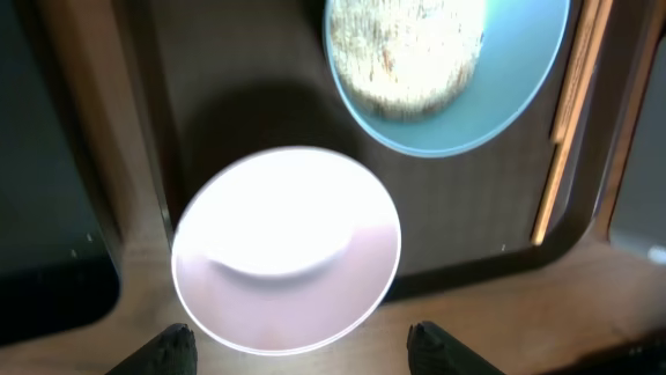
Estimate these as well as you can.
From the fingertips, the distance to the rice comes to 16.7 centimetres.
The off-center distance of the light blue bowl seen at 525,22 from the gripper centerline is 11.7 centimetres right.
In the plane perpendicular to the gripper's axis, the tool must move to align with the black tray seen at 235,92 by 3.4 centimetres left and 4.0 centimetres up.
